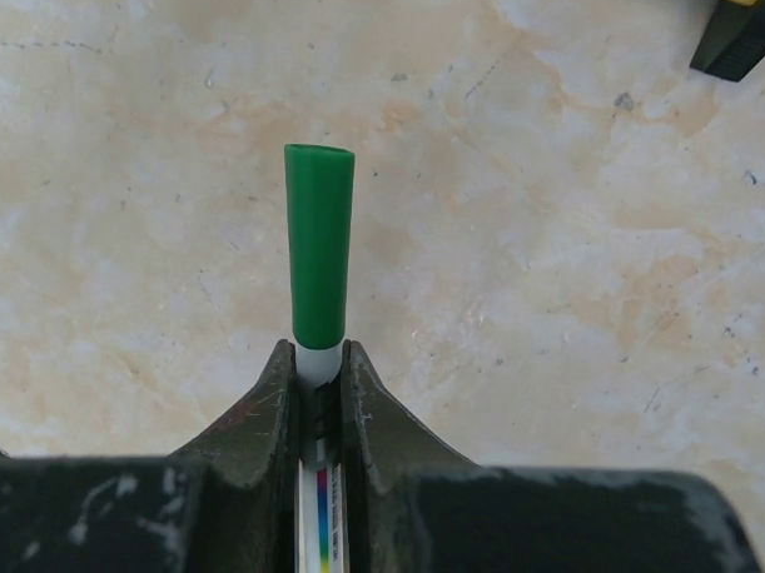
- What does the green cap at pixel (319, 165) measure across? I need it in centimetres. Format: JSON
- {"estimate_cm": 1.1}
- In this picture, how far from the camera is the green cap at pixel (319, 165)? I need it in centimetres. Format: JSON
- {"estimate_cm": 9.3}
